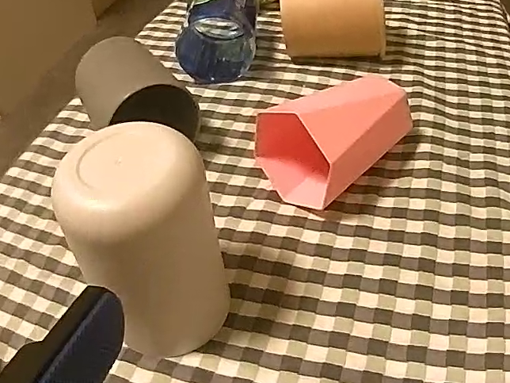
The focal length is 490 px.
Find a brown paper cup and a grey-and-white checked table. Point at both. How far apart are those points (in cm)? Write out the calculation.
Brown paper cup: pixel (333, 13), depth: about 40.2 cm
Grey-and-white checked table: pixel (393, 254), depth: about 27.8 cm
Difference in the image plane: about 17.8 cm
Depth difference = 40.2 - 27.8 = 12.4 cm
Straight-line distance = sqrt(difference in the image plane^2 + depth difference^2) = sqrt(17.8^2 + 12.4^2) = 21.7 cm
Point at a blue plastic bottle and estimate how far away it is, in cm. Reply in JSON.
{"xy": [218, 28], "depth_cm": 38.2}
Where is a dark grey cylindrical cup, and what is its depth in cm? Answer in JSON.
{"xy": [131, 91], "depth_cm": 28.7}
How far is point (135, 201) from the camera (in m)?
0.173
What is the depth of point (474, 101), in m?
0.400
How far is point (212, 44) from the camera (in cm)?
38.9
